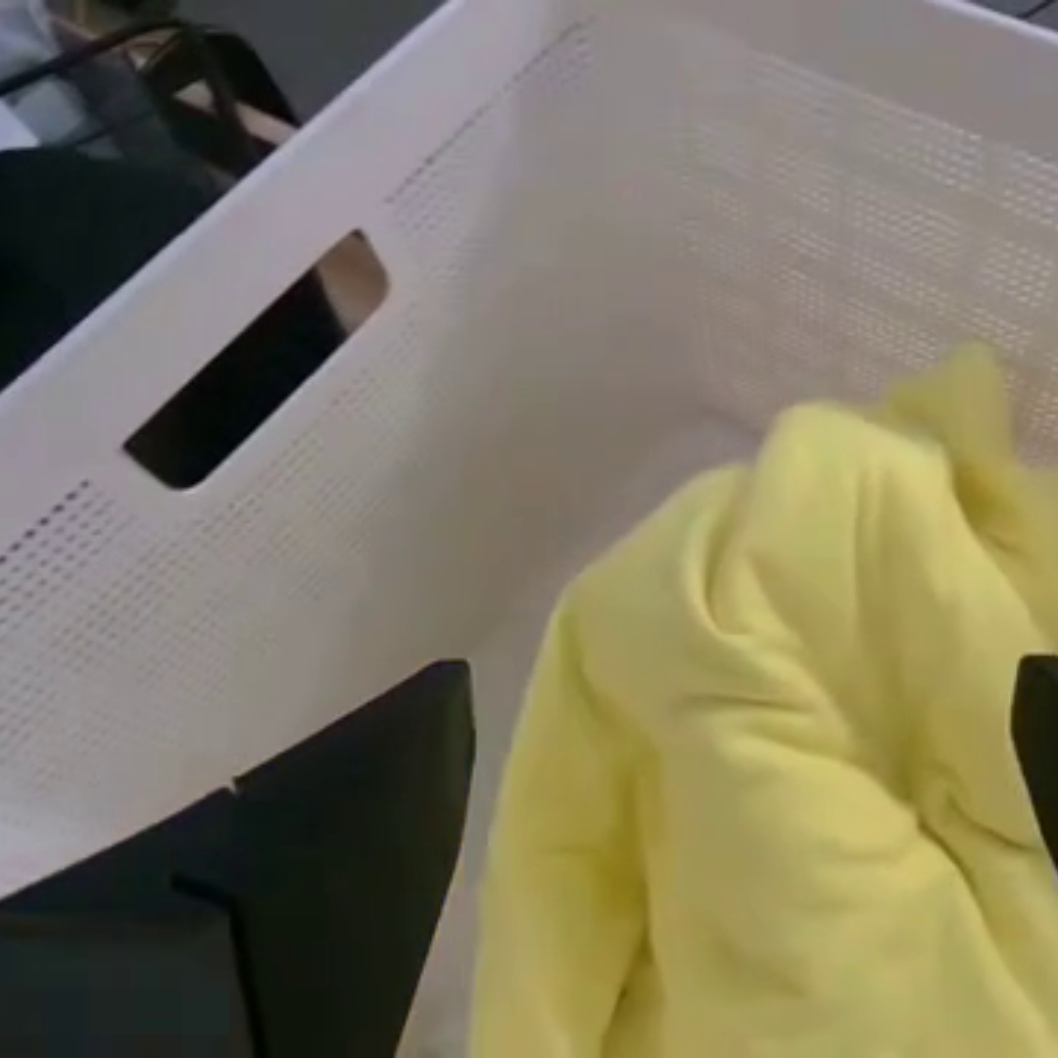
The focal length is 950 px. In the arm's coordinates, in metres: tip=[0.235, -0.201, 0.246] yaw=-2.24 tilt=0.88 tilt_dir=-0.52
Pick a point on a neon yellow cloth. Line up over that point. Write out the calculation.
Neon yellow cloth: at (786, 733)
Going straight down, the gripper lands at: (808, 858)
Offset right in the picture ≈ -0.003 m
Offset up in the picture ≈ 0.026 m
Picture right, in the arm's axes = (cos(yaw), sin(yaw)) = (cos(-2.24), sin(-2.24)) = (-0.620, -0.784)
Picture up, in the arm's axes = (-sin(yaw), cos(yaw)) = (0.784, -0.620)
Move = offset right × picture right + offset up × picture up = -0.003 × (-0.620, -0.784) + 0.026 × (0.784, -0.620) = (0.022, -0.014) m
Target = tip + move = (0.235, -0.201) + (0.022, -0.014) = (0.257, -0.215) m
Distance to move = √(0.022² + (-0.014)²) = 0.026 m
Lined up before the move (within 0.02 m)? 0.026 ≥ 0.02, so no
